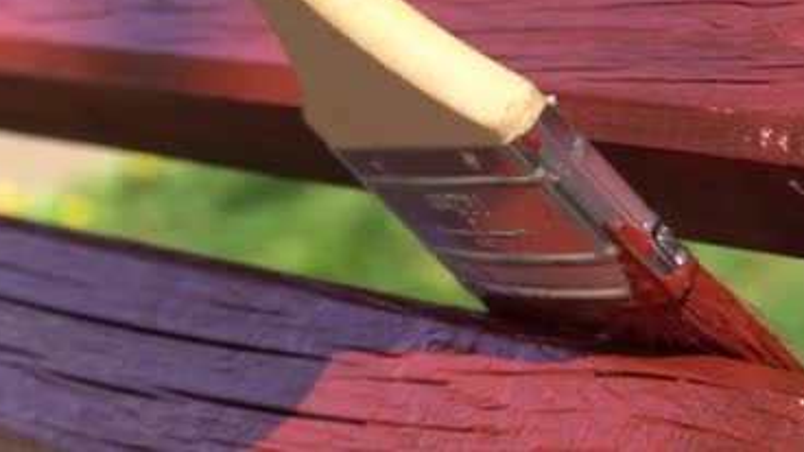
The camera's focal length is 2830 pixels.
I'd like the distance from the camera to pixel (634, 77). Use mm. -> Roughly 534 millimeters.
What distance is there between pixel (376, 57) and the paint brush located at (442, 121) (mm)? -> Roughly 16 millimeters.
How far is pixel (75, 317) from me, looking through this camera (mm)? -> Roughly 618 millimeters.
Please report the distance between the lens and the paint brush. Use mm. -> Roughly 494 millimeters.
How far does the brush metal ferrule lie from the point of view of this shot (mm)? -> Roughly 498 millimeters.
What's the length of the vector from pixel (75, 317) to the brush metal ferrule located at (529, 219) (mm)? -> Roughly 156 millimeters.
